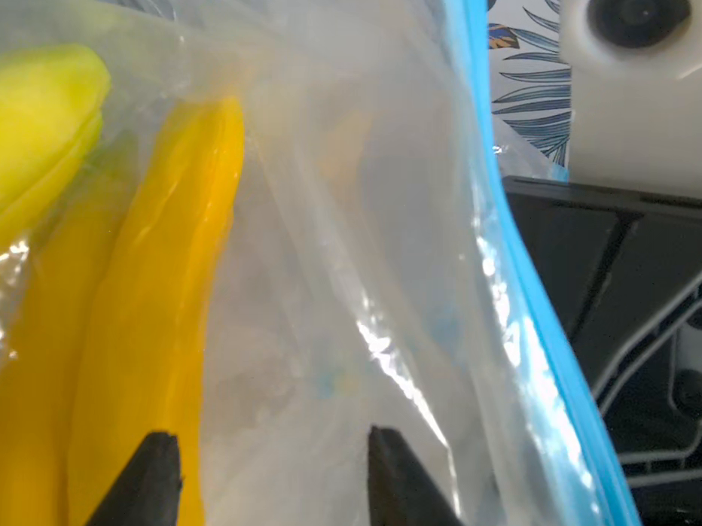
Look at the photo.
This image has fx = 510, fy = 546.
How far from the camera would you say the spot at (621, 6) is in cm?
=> 13.0 cm
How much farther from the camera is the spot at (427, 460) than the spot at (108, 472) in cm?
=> 4.0 cm
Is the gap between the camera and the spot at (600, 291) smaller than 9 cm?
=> no
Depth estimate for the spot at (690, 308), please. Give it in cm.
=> 15.0 cm
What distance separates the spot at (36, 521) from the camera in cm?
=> 14.2 cm
